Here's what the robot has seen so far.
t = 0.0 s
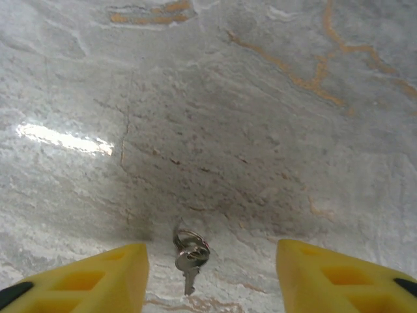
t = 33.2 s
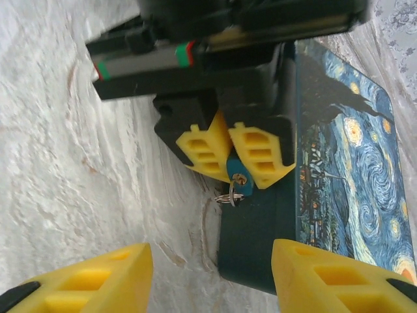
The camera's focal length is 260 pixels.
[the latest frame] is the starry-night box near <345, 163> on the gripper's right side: yes
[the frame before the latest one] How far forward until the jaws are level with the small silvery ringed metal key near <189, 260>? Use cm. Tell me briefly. 0.8 cm or so.
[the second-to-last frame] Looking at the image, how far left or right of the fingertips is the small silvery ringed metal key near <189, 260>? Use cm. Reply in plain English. For the small silvery ringed metal key near <189, 260>: 0.9 cm to the left.
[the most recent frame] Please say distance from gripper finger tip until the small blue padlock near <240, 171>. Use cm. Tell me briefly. My estimate: 4.8 cm.
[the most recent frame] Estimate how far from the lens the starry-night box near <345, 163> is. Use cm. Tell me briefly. About 16.6 cm.
